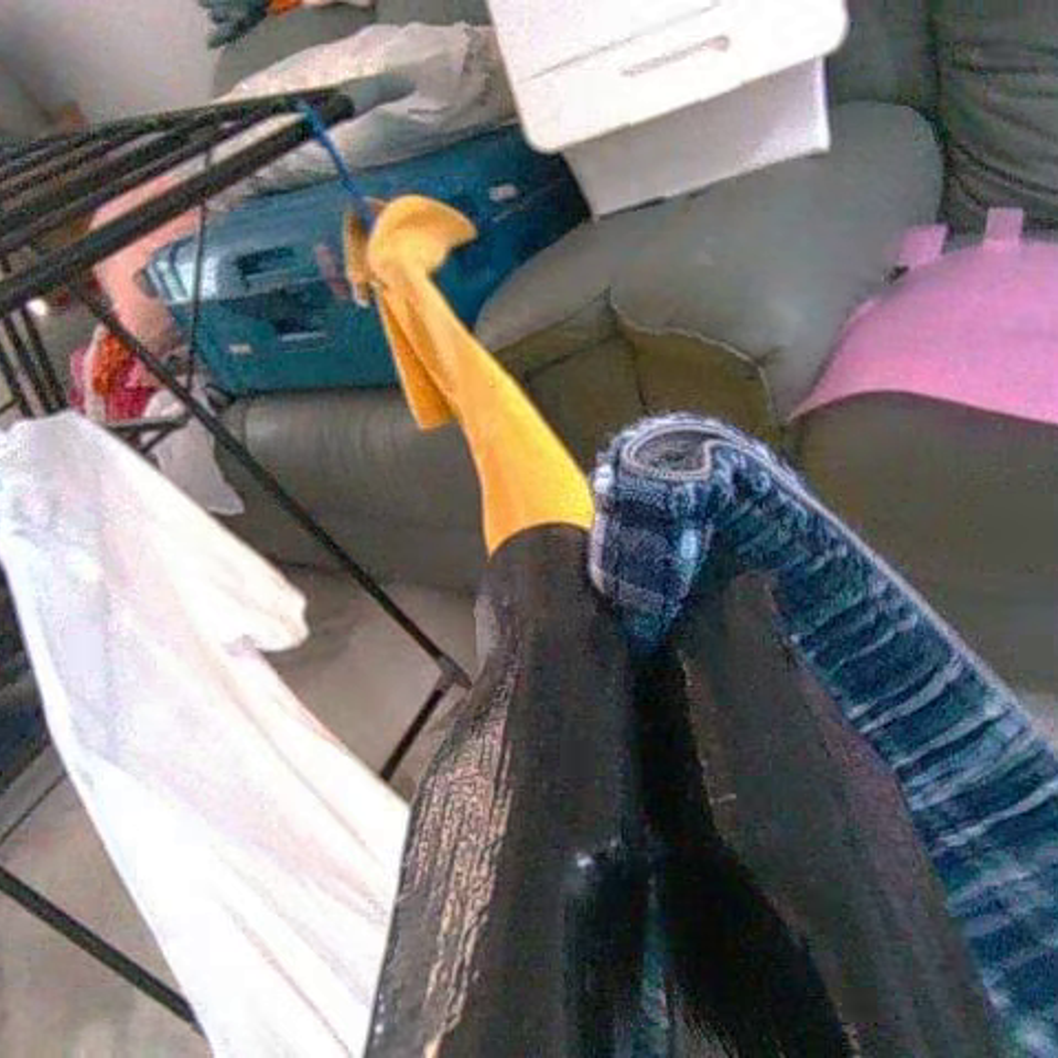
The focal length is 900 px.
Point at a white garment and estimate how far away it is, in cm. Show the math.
Pixel: (155, 717)
Edge pixels: (77, 791), (285, 688)
Apparent span = √((285 − 77)² + (791 − 688)²) = 232 px
Physical span ≈ 14.7 cm
Depth = focal length × physical span / apparent span = 900 × 14.7 / 232 = 57.0 cm
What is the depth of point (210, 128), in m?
0.841
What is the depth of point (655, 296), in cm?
88.9
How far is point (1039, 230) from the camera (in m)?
1.002
